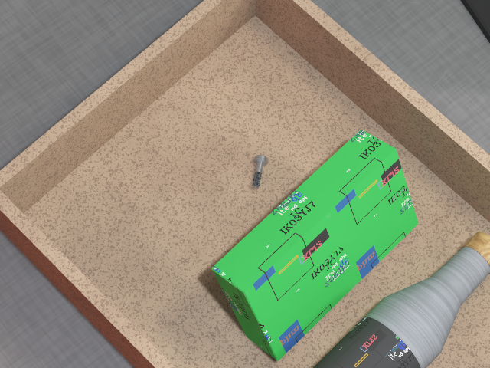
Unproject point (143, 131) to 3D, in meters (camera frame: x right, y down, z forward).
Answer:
(-0.085, -0.044, 1.036)

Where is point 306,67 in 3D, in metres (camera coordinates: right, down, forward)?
(0.053, -0.101, 1.064)

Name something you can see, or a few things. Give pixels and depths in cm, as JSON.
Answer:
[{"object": "box", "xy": [318, 244], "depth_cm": 91.5}]

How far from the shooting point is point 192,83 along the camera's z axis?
105.5 centimetres

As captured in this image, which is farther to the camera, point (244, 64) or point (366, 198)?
point (244, 64)

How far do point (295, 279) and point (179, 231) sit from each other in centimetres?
13.0

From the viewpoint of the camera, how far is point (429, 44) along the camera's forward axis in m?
1.08

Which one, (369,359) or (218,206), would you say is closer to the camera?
(369,359)

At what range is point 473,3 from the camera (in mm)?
1084

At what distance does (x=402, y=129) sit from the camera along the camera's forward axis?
1.02 metres

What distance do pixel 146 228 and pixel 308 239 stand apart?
0.525ft

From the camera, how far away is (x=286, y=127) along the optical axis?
1041mm

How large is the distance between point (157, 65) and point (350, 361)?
0.28 m

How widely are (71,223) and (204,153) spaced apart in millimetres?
124

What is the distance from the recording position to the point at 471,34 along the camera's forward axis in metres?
1.08

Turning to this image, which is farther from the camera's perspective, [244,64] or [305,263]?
[244,64]

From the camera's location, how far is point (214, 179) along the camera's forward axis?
1.02 m

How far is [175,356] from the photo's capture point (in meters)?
0.96
